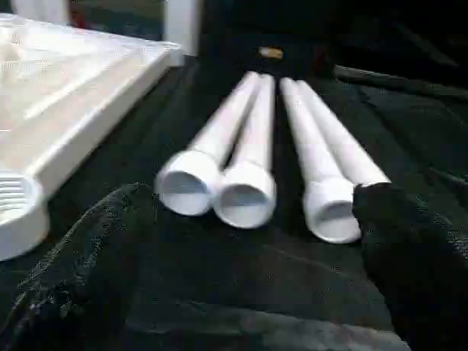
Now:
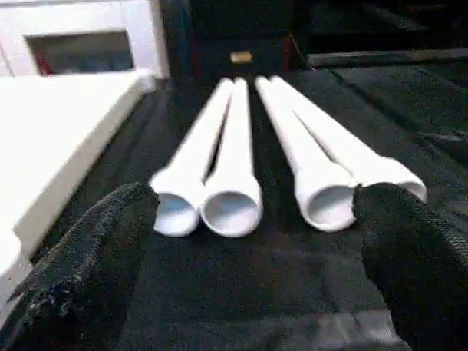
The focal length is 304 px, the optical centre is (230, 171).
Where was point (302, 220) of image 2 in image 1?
[306, 226]
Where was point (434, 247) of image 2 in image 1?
on the gripper
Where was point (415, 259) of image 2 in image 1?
on the gripper
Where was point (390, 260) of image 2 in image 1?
on the gripper
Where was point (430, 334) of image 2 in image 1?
on the gripper
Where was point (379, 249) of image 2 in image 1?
on the gripper
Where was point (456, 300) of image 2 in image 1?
on the gripper
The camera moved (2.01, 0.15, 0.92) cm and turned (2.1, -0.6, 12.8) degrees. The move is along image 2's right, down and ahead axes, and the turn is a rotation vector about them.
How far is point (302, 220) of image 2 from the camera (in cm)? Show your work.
Match in image 1: (306, 226)
Lens distortion: small
Corrected for the turn = (306, 226) rotated by (-2.1, 0.6, -12.8) degrees = (322, 219)
Shift in x = 322 - 302 = 20 px
Pixels from centre = 322 - 230 = 92 px
Depth = (focal length · move right - pixels from centre · move ahead) / shift = (304 · 2.01 - 92 · 0.92) / 20 = (611.04 - 84.64) / 20 = 526.4 / 20 = 26.3 cm
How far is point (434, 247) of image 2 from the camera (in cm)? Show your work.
Match in image 1: it moves with the camera, so can't triangulate
Depth by eye ≈ 6.6 cm
